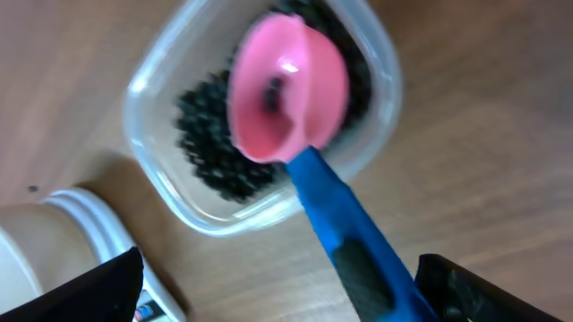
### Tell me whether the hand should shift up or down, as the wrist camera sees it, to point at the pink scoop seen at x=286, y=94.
Up

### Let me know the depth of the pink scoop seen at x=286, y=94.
Approx. 161 millimeters

